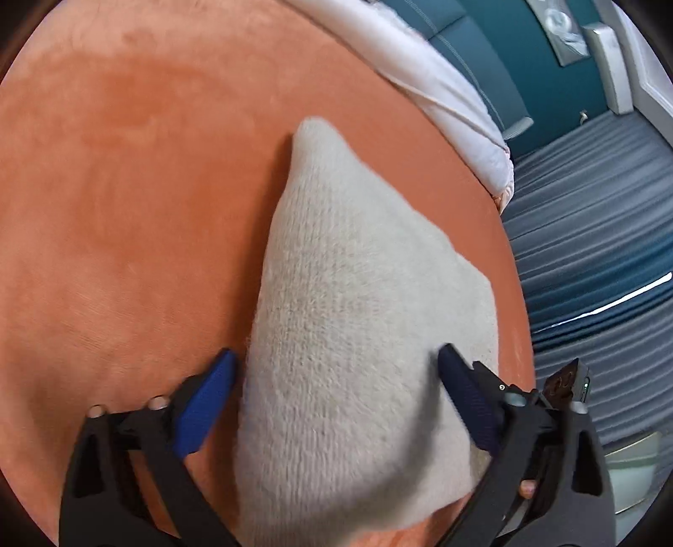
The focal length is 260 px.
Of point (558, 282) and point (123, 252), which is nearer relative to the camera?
point (123, 252)

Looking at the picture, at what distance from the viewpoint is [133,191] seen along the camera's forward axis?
0.111m

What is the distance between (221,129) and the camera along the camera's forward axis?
0.168 metres

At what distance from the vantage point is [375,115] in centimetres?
40.9

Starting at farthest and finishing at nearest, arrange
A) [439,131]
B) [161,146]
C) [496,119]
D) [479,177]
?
[496,119] → [479,177] → [439,131] → [161,146]

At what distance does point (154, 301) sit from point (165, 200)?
0.061 meters

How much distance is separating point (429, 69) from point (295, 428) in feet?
3.182

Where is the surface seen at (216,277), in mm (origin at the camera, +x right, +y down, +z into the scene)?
(-68, 1, 137)

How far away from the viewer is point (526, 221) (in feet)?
5.014

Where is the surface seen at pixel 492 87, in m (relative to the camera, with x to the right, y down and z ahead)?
(1.069, -1.279, 1.176)

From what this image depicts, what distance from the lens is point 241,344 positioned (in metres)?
0.135

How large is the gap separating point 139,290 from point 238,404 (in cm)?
7.6

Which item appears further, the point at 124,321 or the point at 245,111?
the point at 245,111

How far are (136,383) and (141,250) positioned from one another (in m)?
0.068

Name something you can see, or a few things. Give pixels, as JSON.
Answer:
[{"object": "folded cream knit", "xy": [357, 273]}]

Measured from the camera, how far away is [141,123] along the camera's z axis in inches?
4.69

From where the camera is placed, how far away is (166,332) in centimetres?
10.7

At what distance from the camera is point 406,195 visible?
358mm
